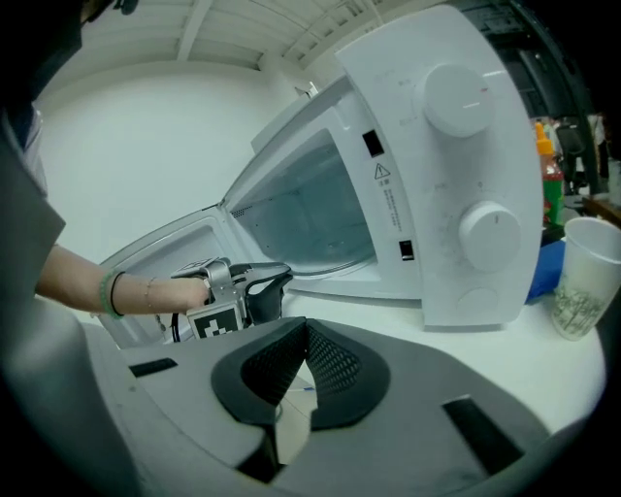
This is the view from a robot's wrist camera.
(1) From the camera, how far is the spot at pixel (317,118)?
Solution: About 0.120 m.
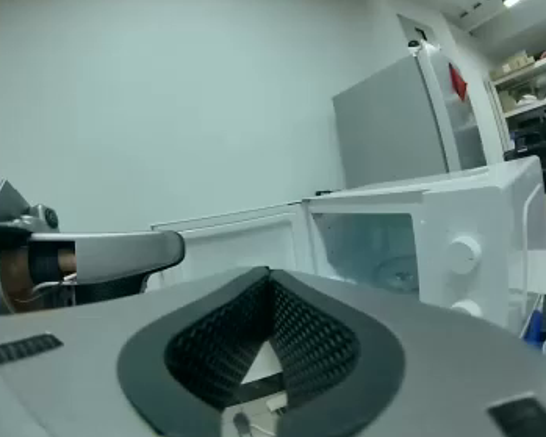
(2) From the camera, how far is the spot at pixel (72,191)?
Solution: About 0.853 m.
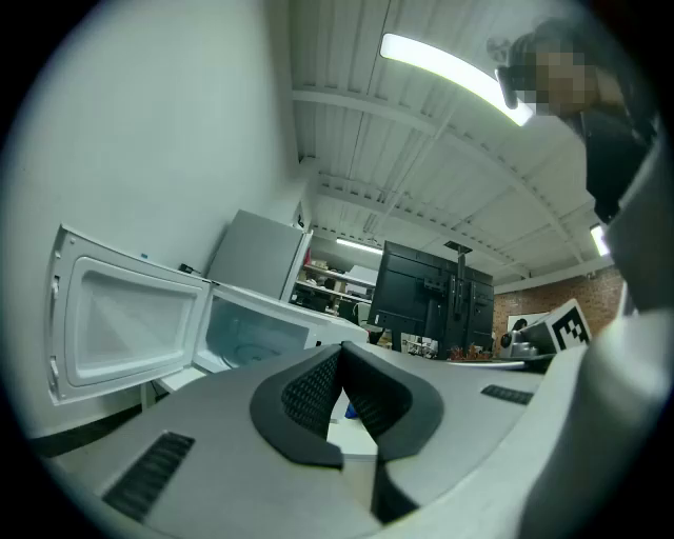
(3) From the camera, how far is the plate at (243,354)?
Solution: About 0.459 m.
